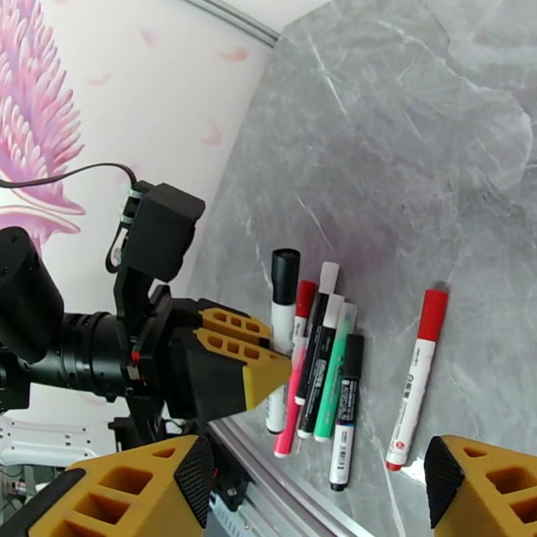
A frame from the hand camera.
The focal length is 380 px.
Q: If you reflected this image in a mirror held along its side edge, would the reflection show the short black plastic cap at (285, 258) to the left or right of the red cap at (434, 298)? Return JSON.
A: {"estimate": "right"}
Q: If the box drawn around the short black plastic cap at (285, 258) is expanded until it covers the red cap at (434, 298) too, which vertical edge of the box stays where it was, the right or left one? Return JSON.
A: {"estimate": "left"}
